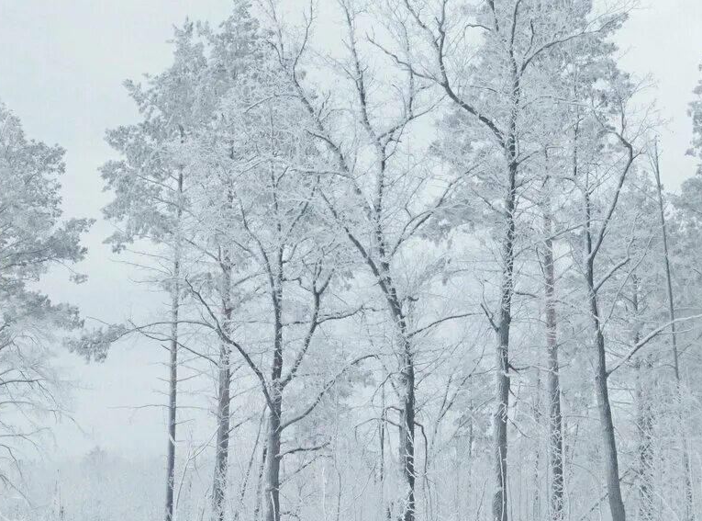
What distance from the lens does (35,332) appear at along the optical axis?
20832 millimetres

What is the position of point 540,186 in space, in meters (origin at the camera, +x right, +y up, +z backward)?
(3.70, 1.44, -14.80)

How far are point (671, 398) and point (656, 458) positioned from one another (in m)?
4.43

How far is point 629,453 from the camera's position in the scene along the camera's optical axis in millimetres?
21716

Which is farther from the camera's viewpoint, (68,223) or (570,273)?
(68,223)

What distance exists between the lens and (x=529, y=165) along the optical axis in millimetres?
14011

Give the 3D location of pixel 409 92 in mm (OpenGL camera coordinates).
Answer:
(1040, 2974, -13464)

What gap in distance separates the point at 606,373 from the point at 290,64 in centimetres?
799

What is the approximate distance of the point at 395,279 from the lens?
12.8m

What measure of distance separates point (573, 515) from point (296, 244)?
1026cm

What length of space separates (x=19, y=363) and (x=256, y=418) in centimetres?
920

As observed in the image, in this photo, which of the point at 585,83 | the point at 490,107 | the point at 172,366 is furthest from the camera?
the point at 172,366

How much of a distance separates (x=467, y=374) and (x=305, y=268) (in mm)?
3524

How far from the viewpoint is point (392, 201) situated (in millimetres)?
13048

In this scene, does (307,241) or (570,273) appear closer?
(307,241)

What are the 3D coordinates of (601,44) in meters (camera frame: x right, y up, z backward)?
(6.07, 5.23, -18.14)

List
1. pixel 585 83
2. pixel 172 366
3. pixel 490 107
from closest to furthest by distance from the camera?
pixel 490 107, pixel 585 83, pixel 172 366

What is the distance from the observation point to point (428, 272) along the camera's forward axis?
13.3 meters

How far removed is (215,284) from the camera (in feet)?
56.2

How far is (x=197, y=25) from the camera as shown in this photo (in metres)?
21.8

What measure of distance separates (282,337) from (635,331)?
45.2 feet

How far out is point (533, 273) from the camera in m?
15.3
